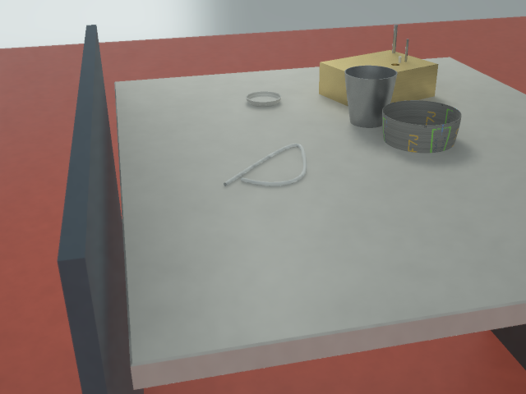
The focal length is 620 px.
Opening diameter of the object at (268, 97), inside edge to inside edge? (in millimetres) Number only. 62
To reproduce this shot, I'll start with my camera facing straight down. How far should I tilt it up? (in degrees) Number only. 63
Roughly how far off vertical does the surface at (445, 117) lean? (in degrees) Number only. 6
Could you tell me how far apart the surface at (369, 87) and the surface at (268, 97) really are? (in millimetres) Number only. 248
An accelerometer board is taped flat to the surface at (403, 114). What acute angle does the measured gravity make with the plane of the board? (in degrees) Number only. 6
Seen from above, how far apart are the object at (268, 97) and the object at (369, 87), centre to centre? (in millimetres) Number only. 210
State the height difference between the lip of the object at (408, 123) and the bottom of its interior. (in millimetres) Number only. 43
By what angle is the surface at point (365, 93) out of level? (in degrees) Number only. 82
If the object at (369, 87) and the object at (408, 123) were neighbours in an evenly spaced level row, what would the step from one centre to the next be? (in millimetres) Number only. 109
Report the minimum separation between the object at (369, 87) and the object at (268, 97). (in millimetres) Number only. 143
